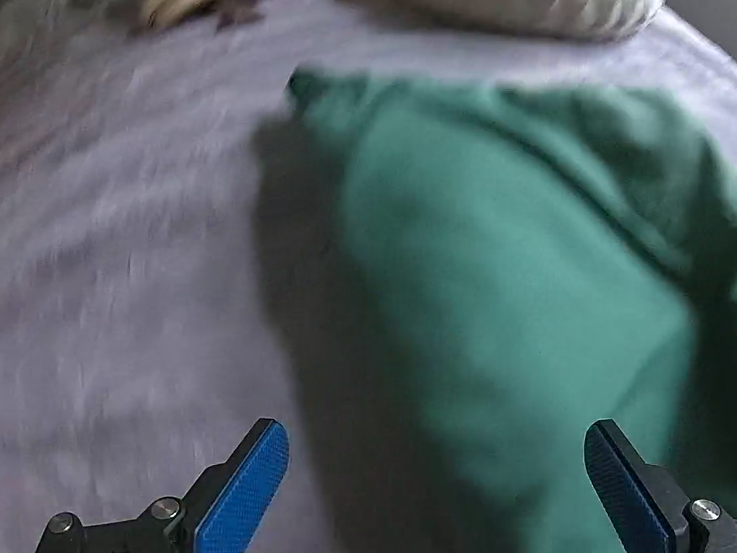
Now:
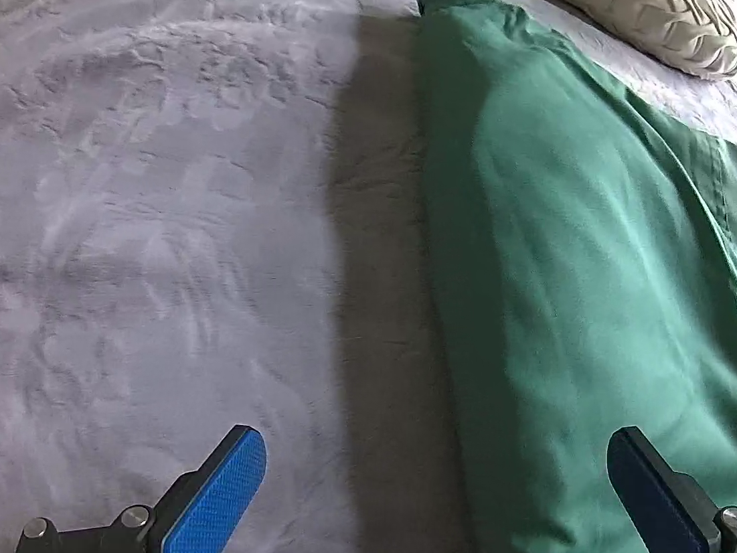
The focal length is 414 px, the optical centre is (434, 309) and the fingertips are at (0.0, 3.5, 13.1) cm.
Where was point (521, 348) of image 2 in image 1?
[429, 390]
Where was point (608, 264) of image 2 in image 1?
[491, 284]
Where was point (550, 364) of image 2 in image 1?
[460, 396]
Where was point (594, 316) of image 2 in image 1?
[487, 338]
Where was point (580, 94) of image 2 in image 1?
[431, 134]
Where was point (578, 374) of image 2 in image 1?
[486, 396]
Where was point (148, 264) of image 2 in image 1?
[155, 408]
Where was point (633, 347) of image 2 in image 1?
[540, 354]
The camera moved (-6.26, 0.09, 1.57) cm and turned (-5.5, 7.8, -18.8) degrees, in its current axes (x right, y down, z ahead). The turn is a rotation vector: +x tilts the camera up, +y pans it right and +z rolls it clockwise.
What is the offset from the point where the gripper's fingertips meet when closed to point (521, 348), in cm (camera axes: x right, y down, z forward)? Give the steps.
In image 1: (429, 390)
Lens distortion: small
With the camera's turn undone = (429, 390) rotated by (5.5, -7.8, 18.8) degrees = (354, 336)
Disparity in x = 354 − 521 = -167 px
Pixels from centre = 354 − 434 = -80 px
Depth = (focal length × move right − pixels from centre × move ahead) ÷ disparity = (414 × (-6.26) − (-80) × 1.57) ÷ (-167) = (-2591.64 − (-125.6)) ÷ (-167) = -2466.04 ÷ (-167) = 14.8 cm
Right of the camera = (x − centre x) × depth ÷ focal length = (521 − 434) × 14.8 ÷ 414 = 3.1 cm
Down from the camera = (y − centre y) × depth ÷ focal length = (348 − 309) × 14.8 ÷ 414 = 1.4 cm
Offset = (right, down, depth) − fingertips = (3.1, 1.4, 14.8) − (0.0, 3.5, 13.1) = (3.1, -2.1, 1.7) cm
Between the fingers? no
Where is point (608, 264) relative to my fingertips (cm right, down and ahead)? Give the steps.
In image 1: (491, 284)
Lens distortion: small
With the camera's turn undone = (491, 284) rotated by (5.5, -7.8, 18.8) degrees = (447, 255)
Disparity in x = 447 − 608 = -161 px
Pixels from centre = 447 − 434 = 13 px
Depth = (focal length × move right − pixels from centre × move ahead) ÷ disparity = (414 × (-6.26) − 13 × 1.57) ÷ (-161) = (-2591.64 − 20.41) ÷ (-161) = -2612.05 ÷ (-161) = 16.2 cm
Right of the camera ≈ 7.3 cm
Down from the camera ≈ -1.9 cm
Offset = (right, down, depth) − fingertips = (7.3, -1.9, 16.2) − (0.0, 3.5, 13.1) = (7.3, -5.4, 3.1) cm
Between the fingers? no
